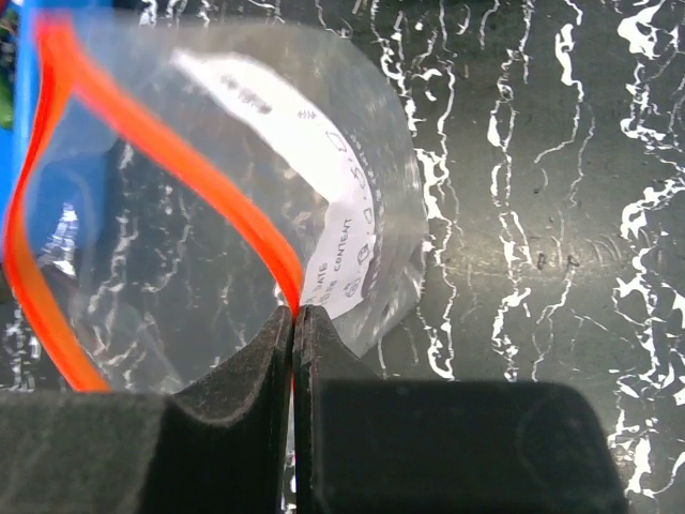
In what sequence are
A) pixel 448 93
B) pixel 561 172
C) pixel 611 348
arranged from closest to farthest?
pixel 611 348 → pixel 561 172 → pixel 448 93

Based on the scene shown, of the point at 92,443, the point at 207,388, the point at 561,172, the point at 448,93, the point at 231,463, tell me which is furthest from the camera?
the point at 448,93

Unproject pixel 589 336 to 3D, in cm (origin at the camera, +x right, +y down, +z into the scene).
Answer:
(18.6, 6.0, 35.7)

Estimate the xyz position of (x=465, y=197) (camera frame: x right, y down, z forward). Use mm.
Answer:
(102, -49, 392)

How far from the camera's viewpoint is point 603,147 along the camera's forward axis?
1.215ft

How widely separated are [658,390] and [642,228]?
119mm

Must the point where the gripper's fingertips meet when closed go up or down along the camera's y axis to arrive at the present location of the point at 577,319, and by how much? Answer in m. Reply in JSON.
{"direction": "down", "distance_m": 0.029}

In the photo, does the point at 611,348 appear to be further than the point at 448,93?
No

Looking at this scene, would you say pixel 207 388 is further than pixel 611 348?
No

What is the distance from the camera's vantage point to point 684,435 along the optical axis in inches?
13.18

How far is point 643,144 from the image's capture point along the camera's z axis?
1.193 feet

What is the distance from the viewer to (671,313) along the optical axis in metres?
0.346

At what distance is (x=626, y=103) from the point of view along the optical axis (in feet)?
1.213

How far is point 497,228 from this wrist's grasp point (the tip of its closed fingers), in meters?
0.276

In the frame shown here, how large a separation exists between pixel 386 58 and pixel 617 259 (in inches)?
10.09

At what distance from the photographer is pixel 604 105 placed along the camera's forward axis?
0.374 m

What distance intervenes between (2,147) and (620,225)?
64.1 centimetres

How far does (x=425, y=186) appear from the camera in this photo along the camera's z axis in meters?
0.402

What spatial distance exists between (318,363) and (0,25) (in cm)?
66.0

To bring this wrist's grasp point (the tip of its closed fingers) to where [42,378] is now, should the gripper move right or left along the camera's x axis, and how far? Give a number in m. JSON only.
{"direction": "left", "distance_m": 0.309}

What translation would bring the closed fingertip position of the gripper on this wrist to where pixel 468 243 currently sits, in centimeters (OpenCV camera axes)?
(11.8, -3.0, 23.9)

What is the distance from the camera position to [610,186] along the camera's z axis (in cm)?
36.6

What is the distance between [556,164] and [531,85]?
0.231 ft

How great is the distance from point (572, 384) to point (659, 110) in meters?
0.220

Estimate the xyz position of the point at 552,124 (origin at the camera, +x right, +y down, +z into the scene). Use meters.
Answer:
(0.169, -0.107, 0.382)

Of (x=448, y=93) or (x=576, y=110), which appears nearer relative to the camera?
(x=576, y=110)

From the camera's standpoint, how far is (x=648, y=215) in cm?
35.7
